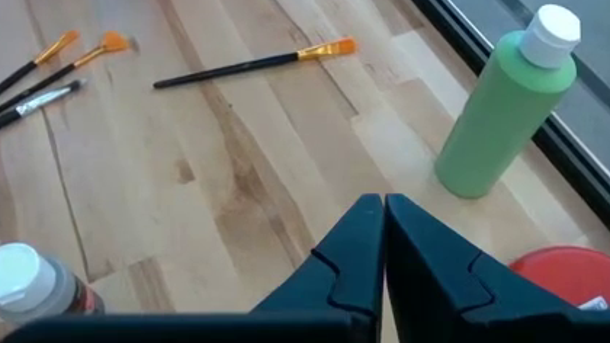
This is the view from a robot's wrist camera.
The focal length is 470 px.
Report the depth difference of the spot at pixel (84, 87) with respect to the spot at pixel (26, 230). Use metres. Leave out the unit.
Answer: 0.063
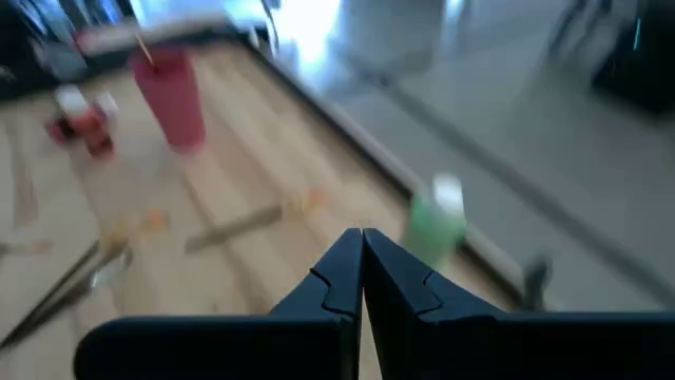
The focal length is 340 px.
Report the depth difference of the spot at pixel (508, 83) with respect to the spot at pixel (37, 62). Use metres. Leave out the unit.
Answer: 1.660
